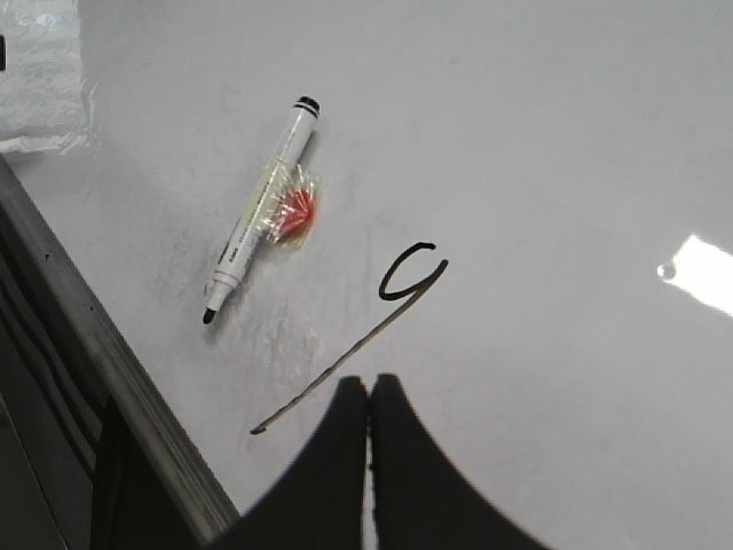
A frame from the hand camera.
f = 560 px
- So how far away from us is point 201,321 in this picture?
- ~0.312m
- So how far away from us is point 599,274 in this picture?
- ~0.247m
- So how far away from us is point 525,130 in this picture?
- ~0.293m
- So how far away from us is point 371,258 in this picture?
- ~0.292m
- So how far away from us is point 304,79 in this picture?
- ~0.371m
- So how far away from us is point 242,324 in this picture?
- ~0.302m
- How far does point 651,80 lie from the point of view of this shot?
- ~0.279m
